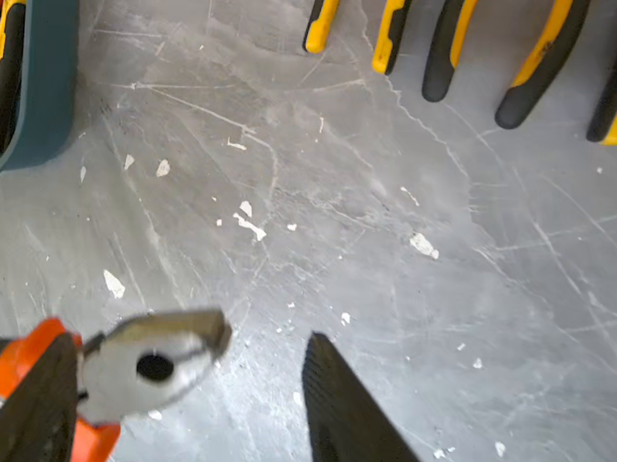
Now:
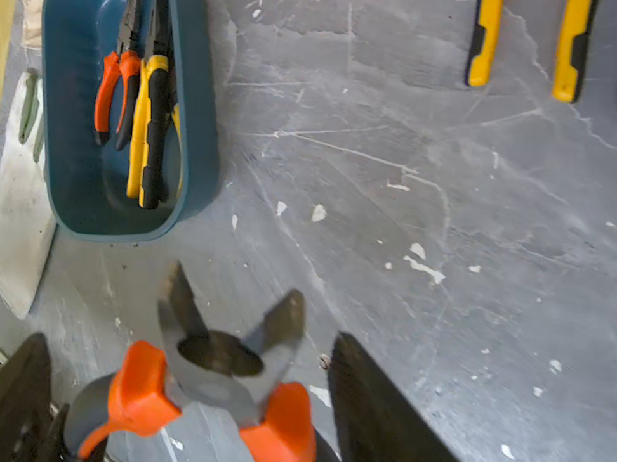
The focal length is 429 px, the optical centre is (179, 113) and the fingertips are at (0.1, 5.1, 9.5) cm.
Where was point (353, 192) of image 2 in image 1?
[196, 149]
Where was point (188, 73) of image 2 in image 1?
[39, 8]
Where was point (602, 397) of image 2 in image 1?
[378, 346]
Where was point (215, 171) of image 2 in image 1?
[69, 120]
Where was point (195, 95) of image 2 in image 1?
[51, 34]
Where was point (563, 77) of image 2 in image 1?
[380, 48]
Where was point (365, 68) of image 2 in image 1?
[221, 27]
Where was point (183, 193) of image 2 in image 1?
[17, 135]
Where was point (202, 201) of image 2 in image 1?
[52, 150]
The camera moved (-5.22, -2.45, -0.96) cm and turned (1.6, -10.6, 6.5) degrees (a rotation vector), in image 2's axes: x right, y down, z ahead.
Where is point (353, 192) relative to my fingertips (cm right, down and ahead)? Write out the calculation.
In image 1: (196, 149)
Lens distortion: small
With the camera's turn undone = (196, 149) rotated by (-1.6, 10.6, -6.5) degrees = (282, 155)
Shift in x = 282 - 353 = -71 px
Pixels from centre = 282 - 179 = 103 px
Depth = (focal length * move right - pixels from centre * move ahead) / shift = (429 * (-5.22) - 103 * (-0.96)) / (-71) = (-2239.38 - (-98.88)) / (-71) = -2140.5 / (-71) = 30.1 cm
Right of the camera: about 12.2 cm
Down from the camera: about 5.2 cm
From the fingertips = (right, down, depth) - fingertips = (12.2, 5.2, 30.1) - (0.1, 5.1, 9.5) = (12.1, 0.1, 20.6) cm
Between the fingers? no
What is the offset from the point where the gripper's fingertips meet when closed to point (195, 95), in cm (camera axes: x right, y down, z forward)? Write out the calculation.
In image 1: (51, 34)
Lens distortion: small
With the camera's turn undone = (51, 34) rotated by (-1.6, 10.6, -6.5) degrees = (127, 59)
Shift in x = 127 - 195 = -68 px
Pixels from centre = 127 - 179 = -52 px
Depth = (focal length * move right - pixels from centre * move ahead) / shift = (429 * (-5.22) - (-52) * (-0.96)) / (-68) = (-2239.38 - 49.92) / (-68) = -2289.3 / (-68) = 33.7 cm
Right of the camera = (x - centre x) * depth / focal length = (195 - 179) * 33.7 / 429 = 1.3 cm
Down from the camera = (y - centre y) * depth / focal length = (95 - 113) * 33.7 / 429 = -1.4 cm
From the fingertips = (right, down, depth) - fingertips = (1.3, -1.4, 33.7) - (0.1, 5.1, 9.5) = (1.2, -6.5, 24.2) cm
Between the fingers? no
